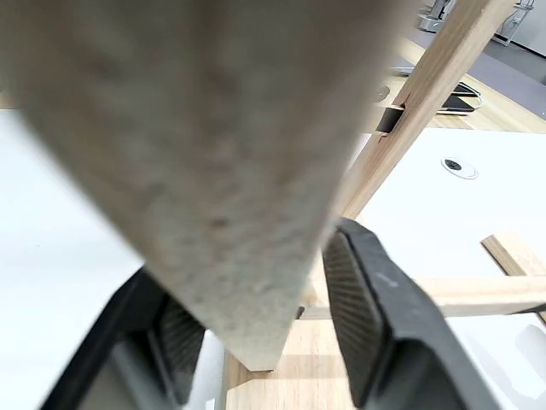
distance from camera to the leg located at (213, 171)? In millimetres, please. 35 mm
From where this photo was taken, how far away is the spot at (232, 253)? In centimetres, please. 4.8 cm
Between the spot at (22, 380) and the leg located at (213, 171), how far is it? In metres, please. 0.242 m
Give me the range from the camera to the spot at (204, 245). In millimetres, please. 45 mm
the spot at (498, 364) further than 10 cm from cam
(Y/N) Y
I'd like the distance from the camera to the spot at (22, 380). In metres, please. 0.170 m
